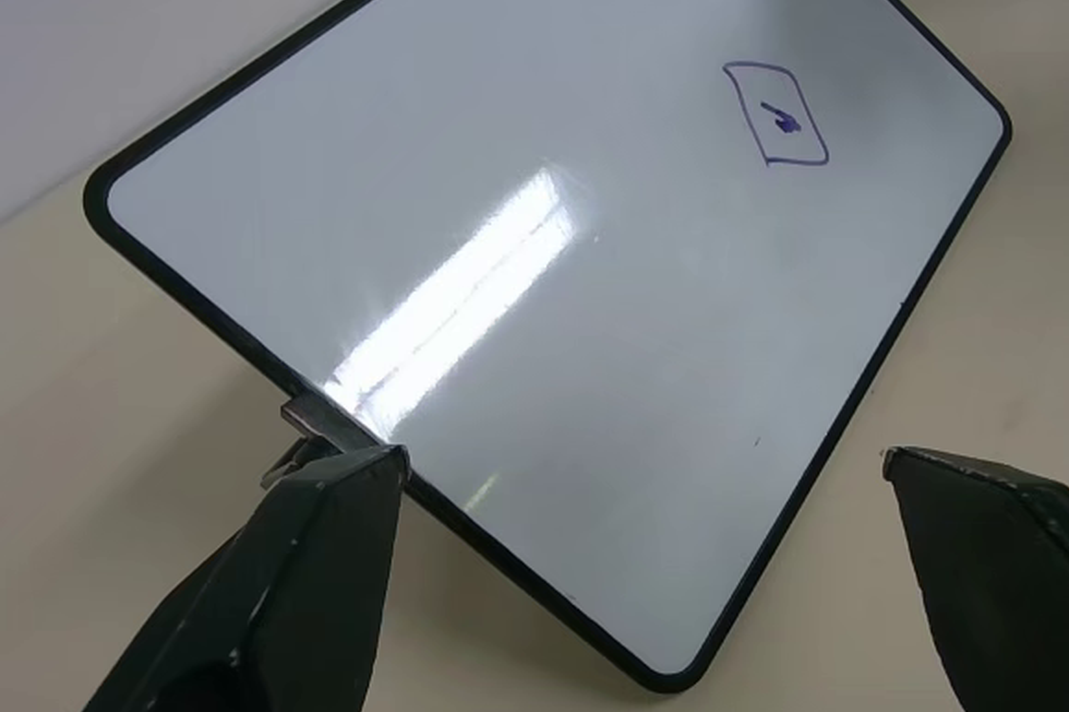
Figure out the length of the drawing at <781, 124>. close to 4.1 cm
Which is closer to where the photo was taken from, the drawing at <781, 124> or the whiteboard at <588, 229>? Closer: the whiteboard
